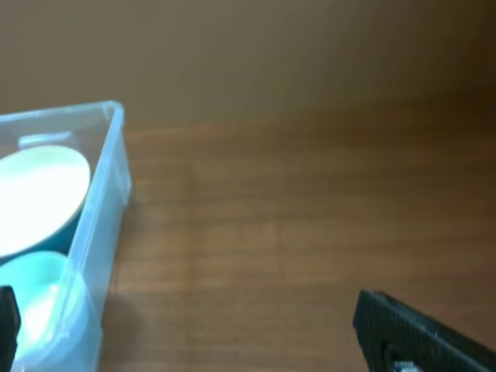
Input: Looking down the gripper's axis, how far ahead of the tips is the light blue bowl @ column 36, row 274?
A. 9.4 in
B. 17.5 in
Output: A
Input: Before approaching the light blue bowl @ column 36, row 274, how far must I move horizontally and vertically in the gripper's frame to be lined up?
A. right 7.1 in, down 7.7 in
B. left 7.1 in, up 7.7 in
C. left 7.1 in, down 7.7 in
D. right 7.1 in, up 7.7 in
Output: C
